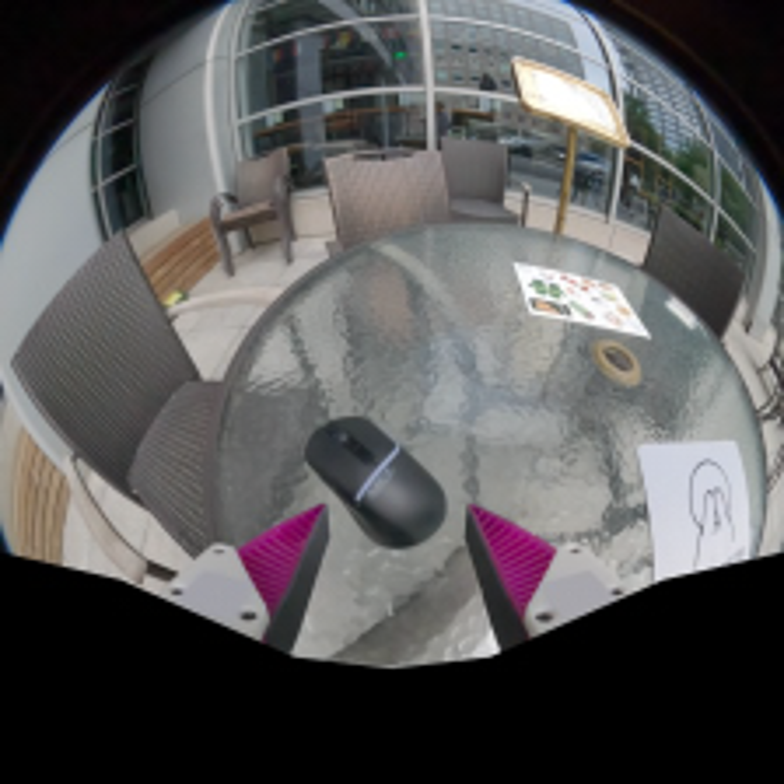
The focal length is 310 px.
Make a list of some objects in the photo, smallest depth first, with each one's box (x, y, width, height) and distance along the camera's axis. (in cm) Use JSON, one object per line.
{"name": "black computer mouse", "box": [304, 416, 144, 134], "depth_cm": 18.4}
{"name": "tan tape roll", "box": [592, 340, 48, 48], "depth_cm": 29.8}
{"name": "sticker sheet", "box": [514, 262, 137, 78], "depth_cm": 39.5}
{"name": "brown wicker chair", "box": [326, 150, 126, 106], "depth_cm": 101.4}
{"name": "brown wicker chair", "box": [441, 136, 91, 88], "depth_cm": 177.1}
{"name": "brown wicker chair", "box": [210, 147, 84, 129], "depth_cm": 201.8}
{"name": "wooden bench", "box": [140, 217, 80, 84], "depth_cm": 204.7}

